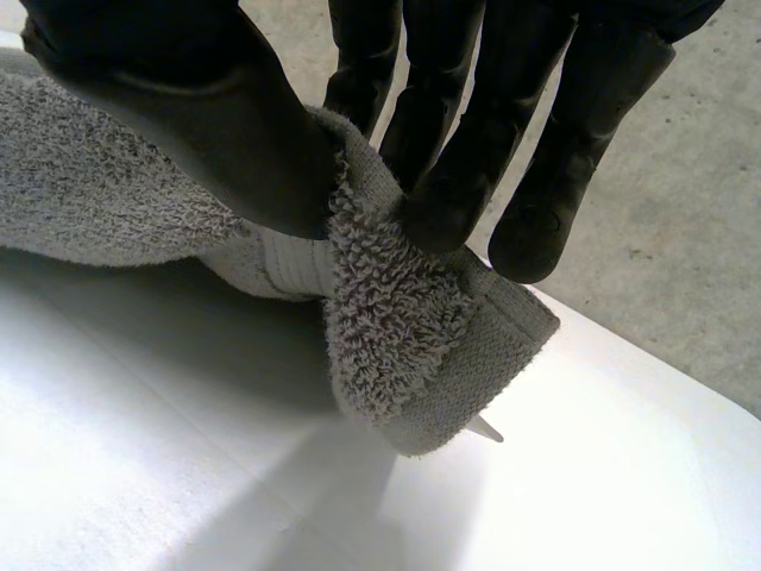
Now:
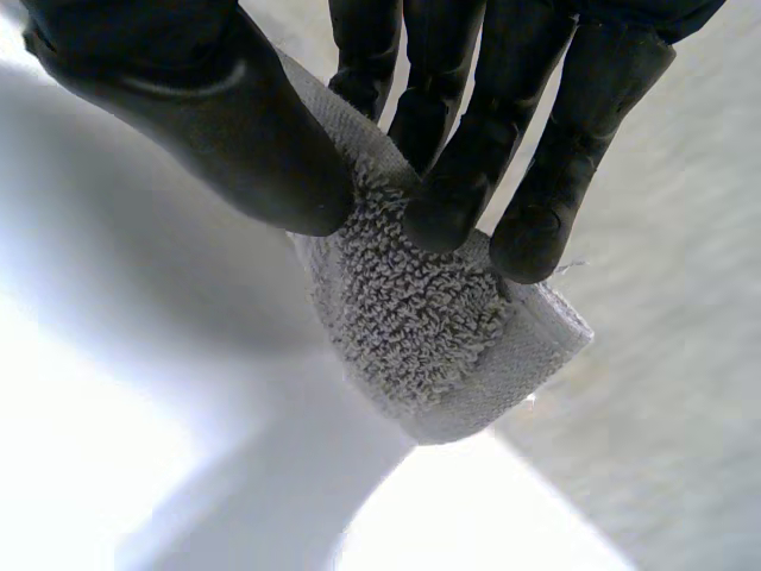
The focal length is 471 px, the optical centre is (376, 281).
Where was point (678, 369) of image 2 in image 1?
[755, 198]
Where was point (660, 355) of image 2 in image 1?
[735, 189]
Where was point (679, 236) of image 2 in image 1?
[731, 76]
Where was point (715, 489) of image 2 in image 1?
out of view
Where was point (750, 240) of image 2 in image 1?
out of view
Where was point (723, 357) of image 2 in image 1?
out of view
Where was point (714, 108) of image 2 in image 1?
out of view
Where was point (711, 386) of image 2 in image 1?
out of view
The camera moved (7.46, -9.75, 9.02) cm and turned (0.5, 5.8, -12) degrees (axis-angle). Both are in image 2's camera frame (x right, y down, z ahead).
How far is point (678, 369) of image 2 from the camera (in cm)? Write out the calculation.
Match in image 1: (755, 198)
Lens distortion: small
Without the rotation = (755, 198) rotated by (-0.5, -5.8, 12) degrees = (690, 278)
Disparity in y = 278 − 369 = -91 px
Pixels from centre = 278 − 281 = -3 px
Depth = (focal length × move down − pixels from centre × move ahead) ÷ disparity = (471 × (-9.75) − (-3) × 9.02) ÷ (-91) = (-4592.25 − (-27.06)) ÷ (-91) = -4565.19 ÷ (-91) = 50.2 cm
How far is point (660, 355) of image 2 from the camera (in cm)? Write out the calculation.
Match in image 1: (735, 189)
Lens distortion: small
Without the rotation = (735, 189) rotated by (-0.5, -5.8, 12) degrees = (675, 266)
Disparity in y = 266 − 355 = -89 px
Pixels from centre = 266 − 281 = -15 px
Depth = (focal length × move down − pixels from centre × move ahead) ÷ disparity = (471 × (-9.75) − (-15) × 9.02) ÷ (-89) = (-4592.25 − (-135.3)) ÷ (-89) = -4456.95 ÷ (-89) = 50.1 cm
